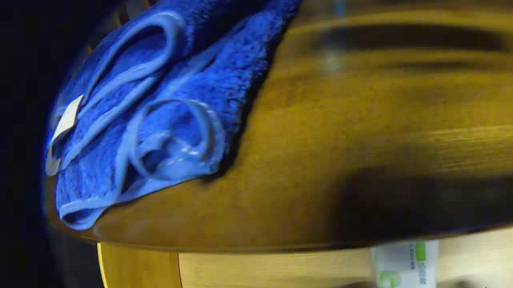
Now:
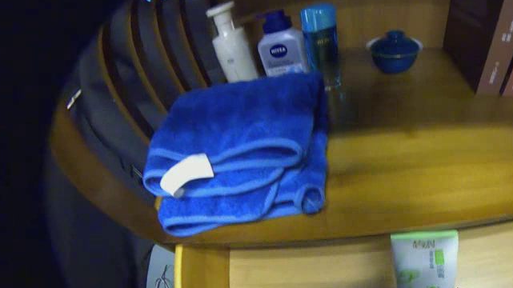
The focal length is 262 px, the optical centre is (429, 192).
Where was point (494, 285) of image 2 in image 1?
out of view
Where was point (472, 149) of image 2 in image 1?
out of view
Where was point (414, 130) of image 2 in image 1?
[464, 10]
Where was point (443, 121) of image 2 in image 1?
out of view
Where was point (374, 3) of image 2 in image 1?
out of view
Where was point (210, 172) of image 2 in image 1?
moved
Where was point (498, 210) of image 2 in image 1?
out of view
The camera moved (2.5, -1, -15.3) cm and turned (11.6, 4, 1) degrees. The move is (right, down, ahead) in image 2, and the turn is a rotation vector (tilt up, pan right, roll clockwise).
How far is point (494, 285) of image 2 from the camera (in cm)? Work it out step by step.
In image 1: out of view, so can't triangulate
Estimated depth ~ 31.0 cm
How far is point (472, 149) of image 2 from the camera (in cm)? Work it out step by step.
In image 1: out of view, so can't triangulate
Estimated depth ~ 27.5 cm
